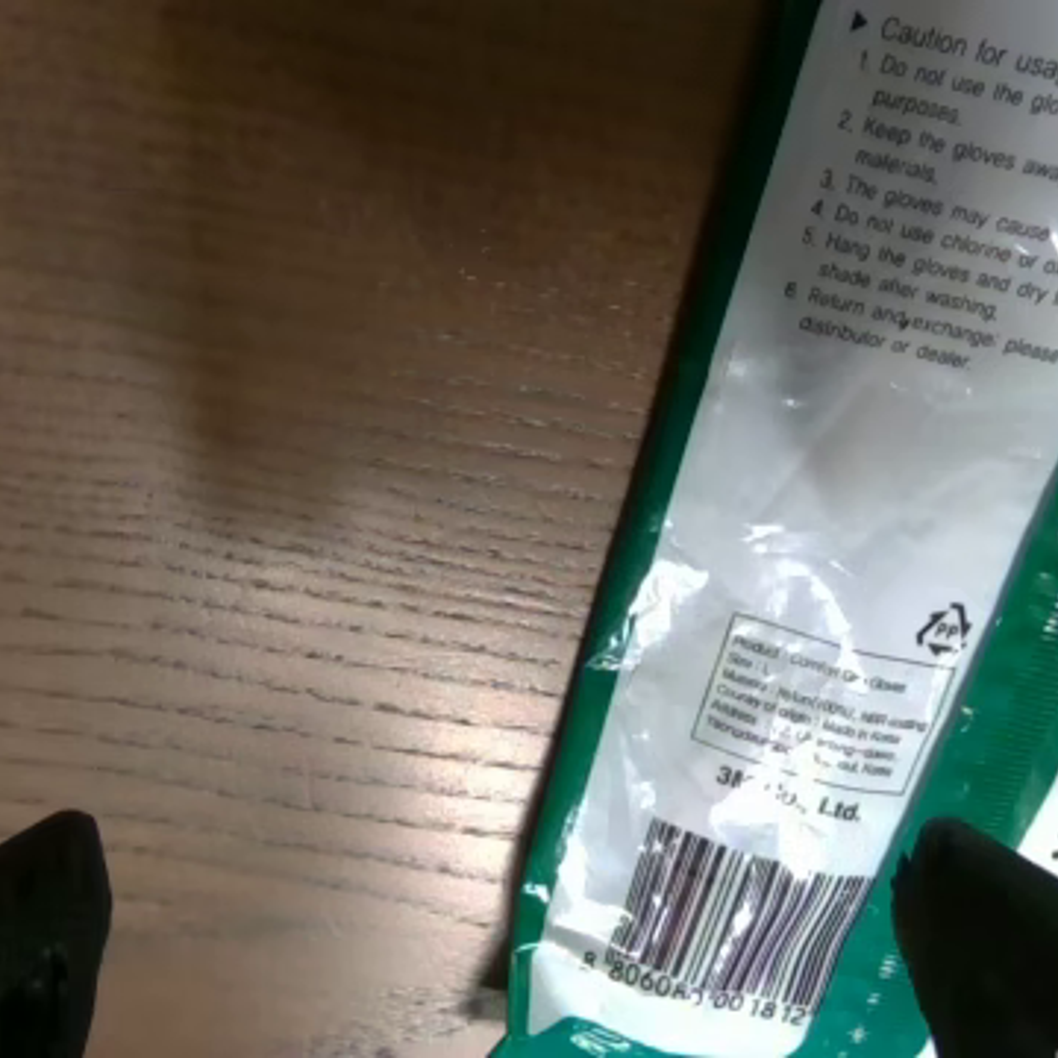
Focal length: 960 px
> Planning a pinch grasp on the barcode: how wide is it? Report lengths in cm.
I'd estimate 3.4 cm.
> Quick one: depth of the barcode? Report lengths in cm.
15.2 cm, roughly.
